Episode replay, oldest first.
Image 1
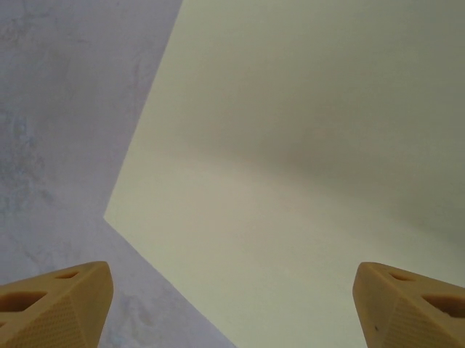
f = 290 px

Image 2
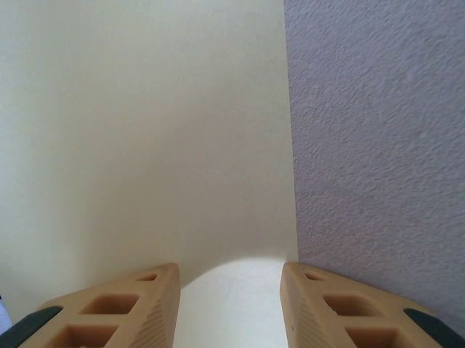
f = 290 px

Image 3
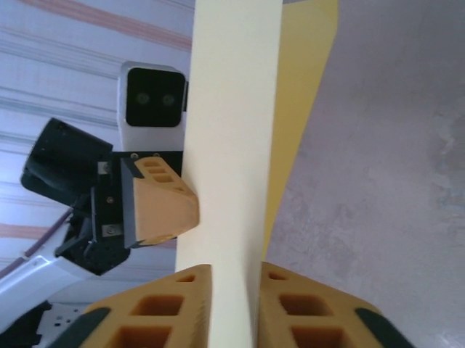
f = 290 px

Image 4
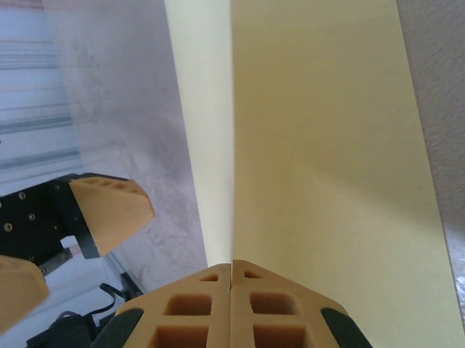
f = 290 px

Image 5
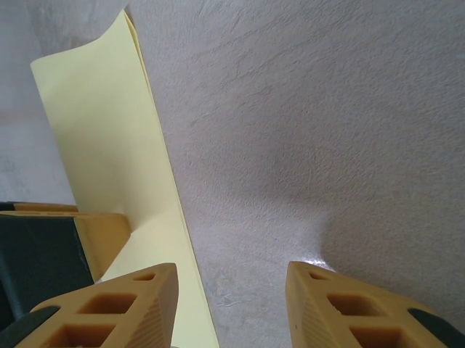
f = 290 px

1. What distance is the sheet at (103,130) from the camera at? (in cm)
18.4
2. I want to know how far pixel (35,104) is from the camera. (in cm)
26.5
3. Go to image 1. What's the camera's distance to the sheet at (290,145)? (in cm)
14.0
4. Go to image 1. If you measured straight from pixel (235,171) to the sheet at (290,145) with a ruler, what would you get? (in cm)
3.3
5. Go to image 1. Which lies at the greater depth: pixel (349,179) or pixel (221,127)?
pixel (221,127)
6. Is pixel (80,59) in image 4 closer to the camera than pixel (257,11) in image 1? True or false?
false
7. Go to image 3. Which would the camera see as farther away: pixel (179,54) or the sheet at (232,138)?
pixel (179,54)
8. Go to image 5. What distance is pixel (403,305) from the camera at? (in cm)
6.5
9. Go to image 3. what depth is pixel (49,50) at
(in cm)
59.7
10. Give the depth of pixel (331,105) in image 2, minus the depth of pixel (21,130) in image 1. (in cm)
-20.4
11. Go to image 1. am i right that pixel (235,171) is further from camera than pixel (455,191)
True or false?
true
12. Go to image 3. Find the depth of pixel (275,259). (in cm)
48.7
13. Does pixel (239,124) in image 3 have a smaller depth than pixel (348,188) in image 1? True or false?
true
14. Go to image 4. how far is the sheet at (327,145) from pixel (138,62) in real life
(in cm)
19.1
